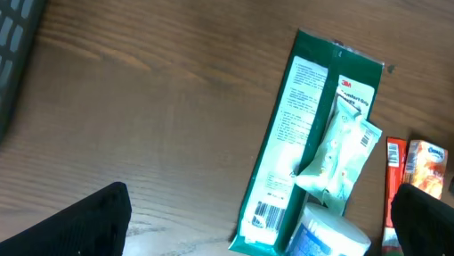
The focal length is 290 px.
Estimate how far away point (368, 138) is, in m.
0.389
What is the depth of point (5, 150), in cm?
31.7
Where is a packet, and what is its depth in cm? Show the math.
Location: (328, 177)
Edges: (317, 198), (359, 111)
Size in the image = sqrt((359 - 317)**2 + (198 - 111)**2) = 97 px
True size ~ 12.8 cm
Depth = focal length * true size / size in the image = 290 * 12.8 / 97 = 38.3 cm
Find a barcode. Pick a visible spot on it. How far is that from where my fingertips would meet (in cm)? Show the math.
Where the fingertips would meet: at (255, 199), depth ~ 9.5 cm
Barcode: at (269, 213), depth ~ 36.0 cm
Forward = object depth - fingertip depth = 36.0 - 9.5 = 26.5 cm
Right of the fingertips ~ 1.5 cm
Down from the fingertips ~ 11.1 cm
Total distance = sqrt(forward**2 + right**2 + down**2) = sqrt(26.5**2 + 1.5**2 + 11.1**2) = 28.8 cm
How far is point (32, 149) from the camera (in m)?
0.323
